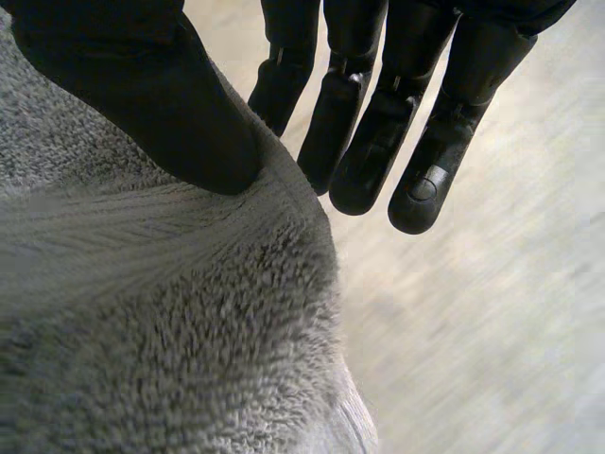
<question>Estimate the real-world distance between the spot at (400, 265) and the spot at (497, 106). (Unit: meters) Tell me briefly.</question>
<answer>Around 0.381 m.</answer>
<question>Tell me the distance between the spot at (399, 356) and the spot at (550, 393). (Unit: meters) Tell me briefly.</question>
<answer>The distance is about 0.212 m.</answer>
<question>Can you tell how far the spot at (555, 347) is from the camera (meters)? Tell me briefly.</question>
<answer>Estimated at 0.520 m.</answer>
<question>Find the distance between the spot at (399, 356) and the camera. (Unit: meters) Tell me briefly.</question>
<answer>Roughly 0.491 m from the viewpoint.</answer>
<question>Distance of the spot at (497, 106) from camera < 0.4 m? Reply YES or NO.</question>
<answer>NO.</answer>
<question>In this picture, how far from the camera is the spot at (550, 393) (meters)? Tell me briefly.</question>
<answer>It's about 0.495 m away.</answer>
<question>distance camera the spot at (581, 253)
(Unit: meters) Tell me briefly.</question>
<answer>It's roughly 0.585 m from the lens.</answer>
